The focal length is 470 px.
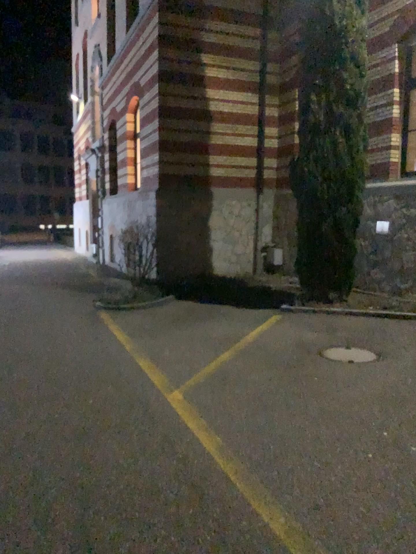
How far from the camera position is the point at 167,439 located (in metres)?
3.32

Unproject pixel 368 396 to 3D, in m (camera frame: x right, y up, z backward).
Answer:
(1.40, -1.09, -4.03)

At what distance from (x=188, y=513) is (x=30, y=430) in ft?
5.33

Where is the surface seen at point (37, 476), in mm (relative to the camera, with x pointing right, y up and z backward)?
(-1063, -1282, -2904)

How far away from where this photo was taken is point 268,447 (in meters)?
3.15

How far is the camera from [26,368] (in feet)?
16.1

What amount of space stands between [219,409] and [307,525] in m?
1.54

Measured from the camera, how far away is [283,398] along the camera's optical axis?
4.04m

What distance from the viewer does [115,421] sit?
12.0ft

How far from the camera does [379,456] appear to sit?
3.01 metres

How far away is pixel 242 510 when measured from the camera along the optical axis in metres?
2.49

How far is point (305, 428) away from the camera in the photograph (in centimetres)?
343

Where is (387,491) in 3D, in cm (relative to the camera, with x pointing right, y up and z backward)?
(102, -125, -263)

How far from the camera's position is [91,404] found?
4012 mm

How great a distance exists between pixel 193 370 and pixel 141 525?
2.43m
